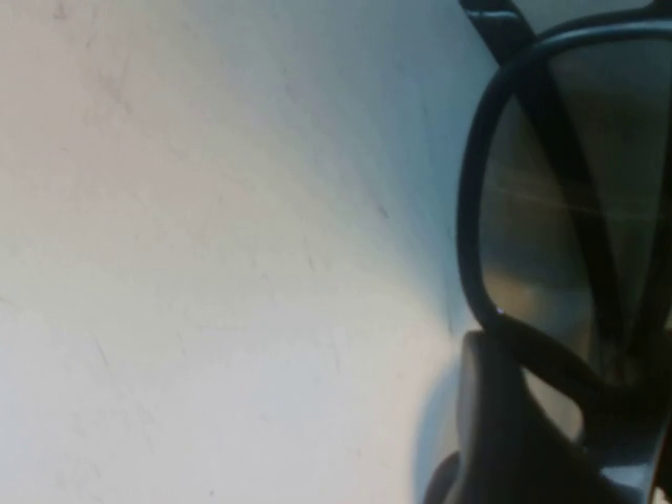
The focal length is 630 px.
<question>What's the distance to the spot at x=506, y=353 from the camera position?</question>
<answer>That's 10.3cm.</answer>
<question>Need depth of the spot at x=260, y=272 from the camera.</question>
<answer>The depth is 14.5cm.</answer>
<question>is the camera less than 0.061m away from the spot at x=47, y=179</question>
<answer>No.</answer>
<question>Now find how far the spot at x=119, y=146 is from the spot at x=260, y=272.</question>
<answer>The distance is about 4.1cm.</answer>
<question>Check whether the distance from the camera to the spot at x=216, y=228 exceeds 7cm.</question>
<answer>Yes.</answer>
